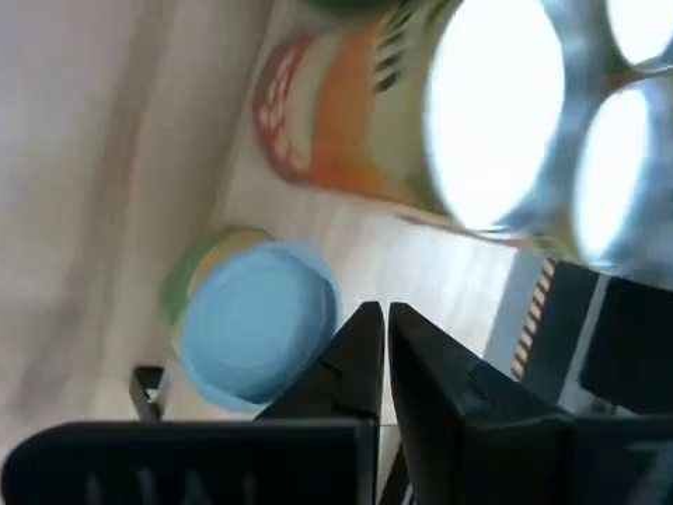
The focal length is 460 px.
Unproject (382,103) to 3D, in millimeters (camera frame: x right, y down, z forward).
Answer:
(12, -38, 115)

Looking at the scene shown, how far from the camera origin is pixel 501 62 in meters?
0.11

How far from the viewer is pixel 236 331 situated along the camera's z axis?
160 millimetres

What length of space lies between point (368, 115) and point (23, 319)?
0.555 ft

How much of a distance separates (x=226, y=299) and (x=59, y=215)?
91 millimetres

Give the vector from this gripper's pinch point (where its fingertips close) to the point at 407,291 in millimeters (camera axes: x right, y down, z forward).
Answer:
(25, 2, 138)

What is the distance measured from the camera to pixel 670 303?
1.96 meters

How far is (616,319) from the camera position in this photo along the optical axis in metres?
2.14

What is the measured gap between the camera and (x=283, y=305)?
167 millimetres

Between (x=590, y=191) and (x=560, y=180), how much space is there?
20mm

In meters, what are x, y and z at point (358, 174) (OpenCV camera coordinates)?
(0.007, -0.023, 0.136)

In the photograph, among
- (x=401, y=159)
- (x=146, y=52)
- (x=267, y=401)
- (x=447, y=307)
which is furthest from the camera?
(x=447, y=307)

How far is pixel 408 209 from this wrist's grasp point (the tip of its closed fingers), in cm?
3.8

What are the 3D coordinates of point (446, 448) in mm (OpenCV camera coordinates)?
(15, 27, 63)

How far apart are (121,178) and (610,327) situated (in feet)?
8.06

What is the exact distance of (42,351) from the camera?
0.655 feet

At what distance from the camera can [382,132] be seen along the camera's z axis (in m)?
0.12

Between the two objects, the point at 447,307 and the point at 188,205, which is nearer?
the point at 188,205

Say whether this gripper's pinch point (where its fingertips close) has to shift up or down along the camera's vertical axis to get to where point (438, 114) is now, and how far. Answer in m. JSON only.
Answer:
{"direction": "up", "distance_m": 0.050}

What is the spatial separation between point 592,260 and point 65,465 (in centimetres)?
15.9

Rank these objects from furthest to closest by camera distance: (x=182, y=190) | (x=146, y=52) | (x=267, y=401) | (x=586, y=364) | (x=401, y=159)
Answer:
(x=586, y=364), (x=182, y=190), (x=146, y=52), (x=267, y=401), (x=401, y=159)

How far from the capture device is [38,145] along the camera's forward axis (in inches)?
7.15

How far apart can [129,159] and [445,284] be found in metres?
0.17

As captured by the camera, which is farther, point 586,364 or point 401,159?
point 586,364

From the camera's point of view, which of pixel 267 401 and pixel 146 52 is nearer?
pixel 267 401

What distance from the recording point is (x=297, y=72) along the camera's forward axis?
14.9cm

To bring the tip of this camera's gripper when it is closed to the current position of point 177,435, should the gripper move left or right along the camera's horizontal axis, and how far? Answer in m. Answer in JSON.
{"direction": "left", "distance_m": 0.026}
